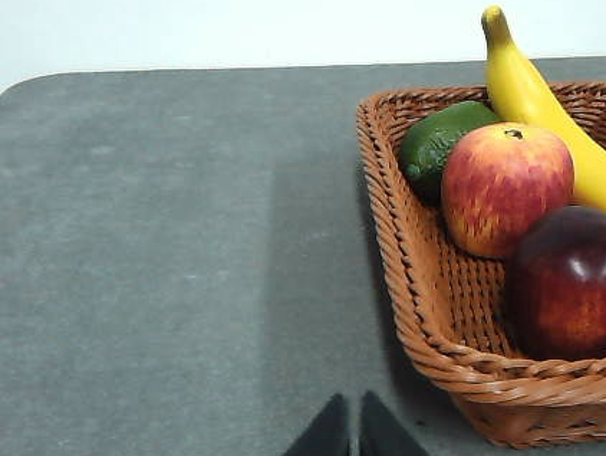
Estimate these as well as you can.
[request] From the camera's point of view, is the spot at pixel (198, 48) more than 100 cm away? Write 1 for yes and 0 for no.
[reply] 0
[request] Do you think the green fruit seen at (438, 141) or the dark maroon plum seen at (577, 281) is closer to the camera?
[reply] the dark maroon plum
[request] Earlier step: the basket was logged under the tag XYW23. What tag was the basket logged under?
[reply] XYW23
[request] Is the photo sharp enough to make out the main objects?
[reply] Yes, though slightly soft and grainy.
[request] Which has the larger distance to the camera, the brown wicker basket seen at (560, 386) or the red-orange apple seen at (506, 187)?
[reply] the red-orange apple
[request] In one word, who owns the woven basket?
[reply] Can't tell; the photo doesn't show who owns it.
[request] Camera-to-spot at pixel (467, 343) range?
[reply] 29.5 cm
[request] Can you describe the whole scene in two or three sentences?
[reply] A brown woven basket holding several pieces of fruit sits on the right side of a grey surface, partly cut off by the edge of the photo. The rest of the surface is mostly empty, with a white background behind it. The dark tips of a gripper show at the bottom edge.
